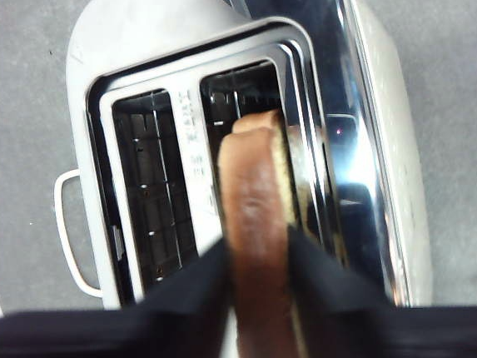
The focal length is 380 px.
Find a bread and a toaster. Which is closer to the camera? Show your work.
Bread: pixel (257, 200), depth ≈ 11.1 cm
Toaster: pixel (192, 45), depth ≈ 16.5 cm
Depths: 11.1 < 16.5
Answer: bread
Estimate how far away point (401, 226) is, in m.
0.148
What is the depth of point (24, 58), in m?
0.486
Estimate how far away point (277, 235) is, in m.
0.110
